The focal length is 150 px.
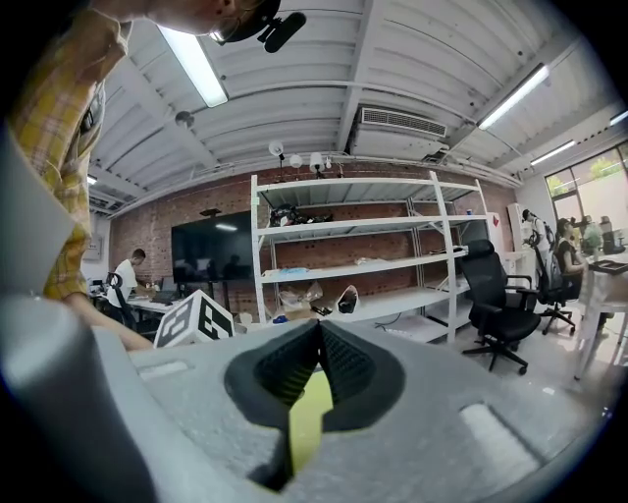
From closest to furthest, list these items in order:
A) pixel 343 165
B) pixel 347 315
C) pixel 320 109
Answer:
1. pixel 347 315
2. pixel 320 109
3. pixel 343 165

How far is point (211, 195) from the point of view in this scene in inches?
76.48

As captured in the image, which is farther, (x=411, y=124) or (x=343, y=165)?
(x=343, y=165)

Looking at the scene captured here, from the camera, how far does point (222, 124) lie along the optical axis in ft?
4.439

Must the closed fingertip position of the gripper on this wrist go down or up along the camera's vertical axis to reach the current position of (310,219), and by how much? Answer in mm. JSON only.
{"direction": "up", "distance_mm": 318}

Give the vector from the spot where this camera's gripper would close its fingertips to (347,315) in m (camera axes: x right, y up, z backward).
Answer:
(0.290, -0.565, -1.170)

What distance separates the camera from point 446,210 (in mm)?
1984

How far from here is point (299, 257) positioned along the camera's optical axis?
191.1cm

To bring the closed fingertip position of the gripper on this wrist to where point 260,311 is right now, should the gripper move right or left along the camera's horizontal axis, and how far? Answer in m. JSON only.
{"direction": "left", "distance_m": 0.488}

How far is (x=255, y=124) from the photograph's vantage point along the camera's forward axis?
1.493 m

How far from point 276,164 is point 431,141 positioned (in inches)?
87.75

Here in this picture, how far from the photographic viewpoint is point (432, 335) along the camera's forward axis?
4.202 feet

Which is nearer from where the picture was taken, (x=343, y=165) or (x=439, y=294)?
(x=439, y=294)

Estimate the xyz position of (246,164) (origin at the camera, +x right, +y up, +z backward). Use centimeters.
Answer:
(-98.1, 117.2, -181.3)

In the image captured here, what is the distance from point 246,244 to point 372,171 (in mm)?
2009

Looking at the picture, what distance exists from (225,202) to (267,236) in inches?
44.59

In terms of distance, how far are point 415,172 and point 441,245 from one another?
1261mm

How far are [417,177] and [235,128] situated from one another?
280.7 cm

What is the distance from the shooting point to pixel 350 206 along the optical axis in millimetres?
1959

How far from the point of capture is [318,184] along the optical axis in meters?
1.320

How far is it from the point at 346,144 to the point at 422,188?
1265mm

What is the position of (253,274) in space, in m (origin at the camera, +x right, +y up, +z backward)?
(-0.646, -0.270, -1.441)

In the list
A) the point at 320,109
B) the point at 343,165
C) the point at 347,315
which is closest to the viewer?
the point at 347,315

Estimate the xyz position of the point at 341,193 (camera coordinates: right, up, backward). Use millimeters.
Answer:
(283, 623, -1610)

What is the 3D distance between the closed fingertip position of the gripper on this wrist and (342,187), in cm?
151.5

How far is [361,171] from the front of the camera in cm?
202.8

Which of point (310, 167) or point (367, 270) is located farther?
point (310, 167)
